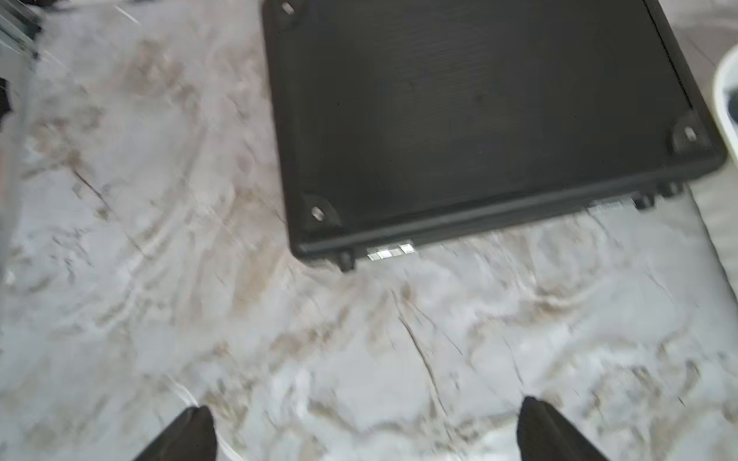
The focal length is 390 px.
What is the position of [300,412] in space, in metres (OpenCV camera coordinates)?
(-0.049, 0.121, 0.296)

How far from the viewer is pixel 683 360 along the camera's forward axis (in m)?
0.286

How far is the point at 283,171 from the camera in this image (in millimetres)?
265

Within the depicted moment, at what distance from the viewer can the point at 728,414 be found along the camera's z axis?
0.278 metres

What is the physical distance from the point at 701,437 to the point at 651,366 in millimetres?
48

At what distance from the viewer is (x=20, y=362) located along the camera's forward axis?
315 mm

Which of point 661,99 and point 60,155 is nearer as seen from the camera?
point 661,99

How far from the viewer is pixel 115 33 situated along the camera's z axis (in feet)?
1.220

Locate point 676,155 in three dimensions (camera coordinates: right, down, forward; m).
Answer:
(0.197, -0.046, 0.251)

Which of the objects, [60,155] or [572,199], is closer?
[572,199]

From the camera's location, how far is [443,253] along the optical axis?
0.310m

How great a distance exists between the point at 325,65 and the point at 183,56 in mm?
172

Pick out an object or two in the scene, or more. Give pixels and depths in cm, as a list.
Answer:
- black case (481, 102): 26.6 cm
- marble table (176, 309): 31.5 cm

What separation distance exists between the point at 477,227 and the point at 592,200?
7.6 centimetres

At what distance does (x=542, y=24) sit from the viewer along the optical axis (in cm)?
27.4

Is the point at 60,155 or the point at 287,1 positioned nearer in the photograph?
the point at 287,1

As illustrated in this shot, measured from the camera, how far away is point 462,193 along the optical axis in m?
0.259

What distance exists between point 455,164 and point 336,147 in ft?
0.266
